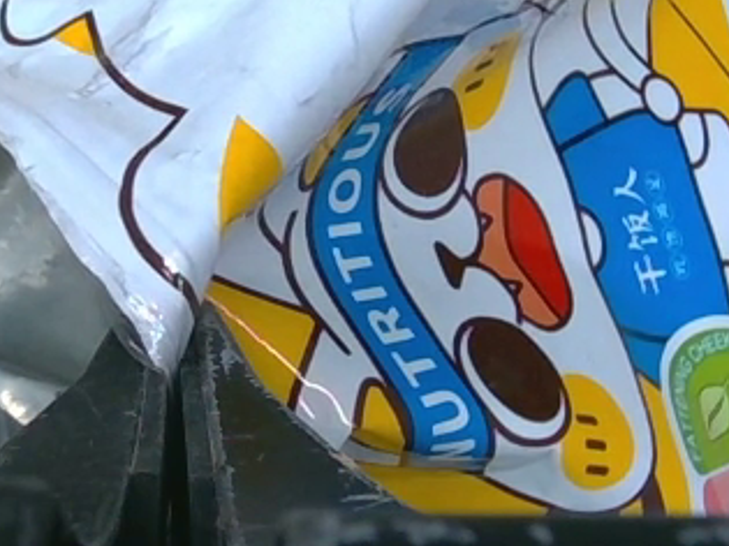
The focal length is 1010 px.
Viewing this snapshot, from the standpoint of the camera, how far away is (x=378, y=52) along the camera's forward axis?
150 millimetres

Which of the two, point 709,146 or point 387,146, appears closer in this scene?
point 387,146

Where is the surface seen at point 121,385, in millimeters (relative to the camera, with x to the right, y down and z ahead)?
(-26, 12, 105)

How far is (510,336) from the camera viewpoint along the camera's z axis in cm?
20.0

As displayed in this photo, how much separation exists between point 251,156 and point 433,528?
98 millimetres

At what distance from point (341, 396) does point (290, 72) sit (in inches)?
2.48

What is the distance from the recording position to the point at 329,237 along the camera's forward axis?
6.84 inches

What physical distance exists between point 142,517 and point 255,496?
0.035 feet

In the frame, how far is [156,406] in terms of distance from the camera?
0.100 metres

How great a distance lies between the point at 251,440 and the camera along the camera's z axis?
92mm

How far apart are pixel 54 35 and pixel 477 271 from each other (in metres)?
0.092

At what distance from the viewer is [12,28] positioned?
0.140 m

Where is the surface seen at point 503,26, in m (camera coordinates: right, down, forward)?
(0.025, -0.047, 0.194)

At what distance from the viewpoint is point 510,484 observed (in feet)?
0.656

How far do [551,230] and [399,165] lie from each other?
0.133ft

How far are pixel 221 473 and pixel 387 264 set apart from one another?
10.0cm

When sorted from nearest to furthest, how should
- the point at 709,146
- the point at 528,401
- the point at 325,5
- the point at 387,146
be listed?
the point at 325,5
the point at 387,146
the point at 528,401
the point at 709,146

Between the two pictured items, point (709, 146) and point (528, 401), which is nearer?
point (528, 401)

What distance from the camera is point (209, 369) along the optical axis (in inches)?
4.38

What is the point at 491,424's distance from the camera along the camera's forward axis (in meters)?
0.197

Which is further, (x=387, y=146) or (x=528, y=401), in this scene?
(x=528, y=401)

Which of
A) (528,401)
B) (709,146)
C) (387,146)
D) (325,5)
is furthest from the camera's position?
(709,146)

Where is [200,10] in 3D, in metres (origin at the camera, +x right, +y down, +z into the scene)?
(-0.024, -0.038, 0.142)
